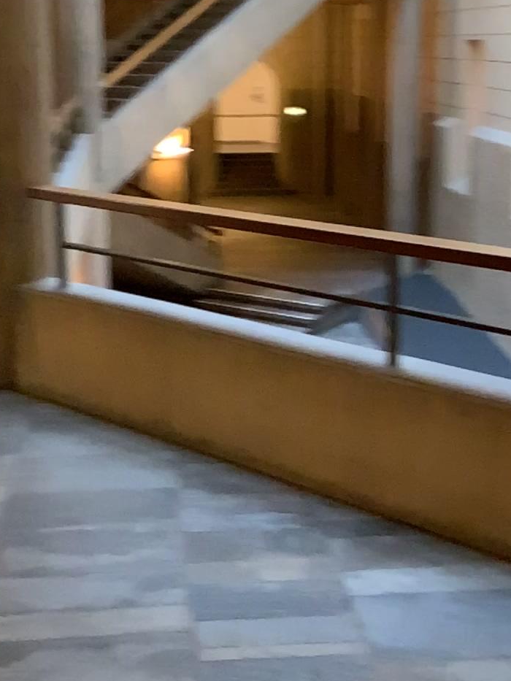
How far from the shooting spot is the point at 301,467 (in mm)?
4111

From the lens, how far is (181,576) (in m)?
3.48

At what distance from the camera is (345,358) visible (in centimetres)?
392

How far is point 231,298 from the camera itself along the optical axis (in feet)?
15.2

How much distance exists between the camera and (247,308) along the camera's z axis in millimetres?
4516

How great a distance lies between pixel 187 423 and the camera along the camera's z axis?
4.47 m

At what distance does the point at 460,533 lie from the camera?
373 centimetres
